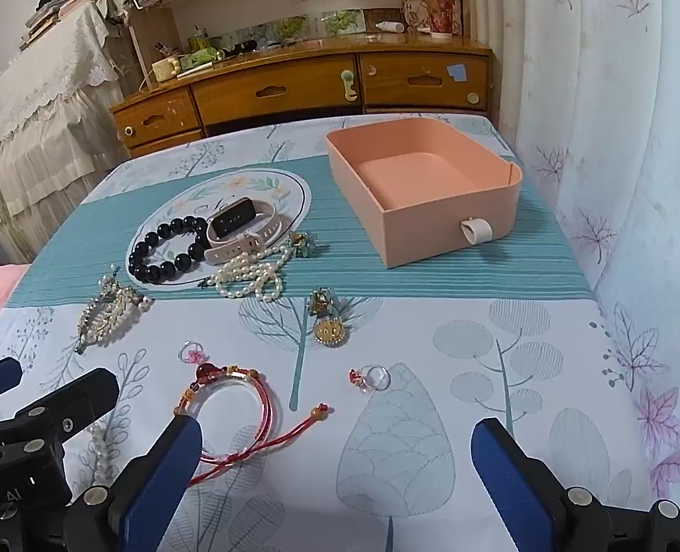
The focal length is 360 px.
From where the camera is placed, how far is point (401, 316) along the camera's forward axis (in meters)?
0.223

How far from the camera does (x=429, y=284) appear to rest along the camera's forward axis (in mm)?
241

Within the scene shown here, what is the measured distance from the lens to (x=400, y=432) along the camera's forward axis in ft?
0.552

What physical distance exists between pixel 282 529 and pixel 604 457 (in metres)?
0.176

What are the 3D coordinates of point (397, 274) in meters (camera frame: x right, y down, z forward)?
(0.041, -0.001, 0.251)

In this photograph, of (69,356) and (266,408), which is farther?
(69,356)

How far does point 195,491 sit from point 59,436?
96mm

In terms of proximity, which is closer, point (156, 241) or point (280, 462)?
point (280, 462)

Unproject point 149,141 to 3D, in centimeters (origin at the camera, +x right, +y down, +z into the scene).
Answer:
(-64.9, -48.9, 104.6)

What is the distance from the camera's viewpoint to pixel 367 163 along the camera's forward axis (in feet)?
1.247

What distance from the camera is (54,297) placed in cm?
31.0

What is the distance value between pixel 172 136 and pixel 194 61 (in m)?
0.401

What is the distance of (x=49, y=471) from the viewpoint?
6.0cm

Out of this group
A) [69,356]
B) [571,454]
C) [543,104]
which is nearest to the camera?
[571,454]

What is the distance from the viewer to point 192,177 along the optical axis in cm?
44.3

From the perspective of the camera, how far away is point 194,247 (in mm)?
294

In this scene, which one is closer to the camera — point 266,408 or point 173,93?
point 266,408

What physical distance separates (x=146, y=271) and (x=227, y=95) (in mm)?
857

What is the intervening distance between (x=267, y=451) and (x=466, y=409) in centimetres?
11.0

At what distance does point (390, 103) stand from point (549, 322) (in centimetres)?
85.3

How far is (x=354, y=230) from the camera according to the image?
29.6 centimetres

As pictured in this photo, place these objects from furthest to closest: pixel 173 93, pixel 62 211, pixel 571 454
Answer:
pixel 62 211
pixel 173 93
pixel 571 454

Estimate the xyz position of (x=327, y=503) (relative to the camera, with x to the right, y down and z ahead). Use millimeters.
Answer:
(-6, 108, 145)
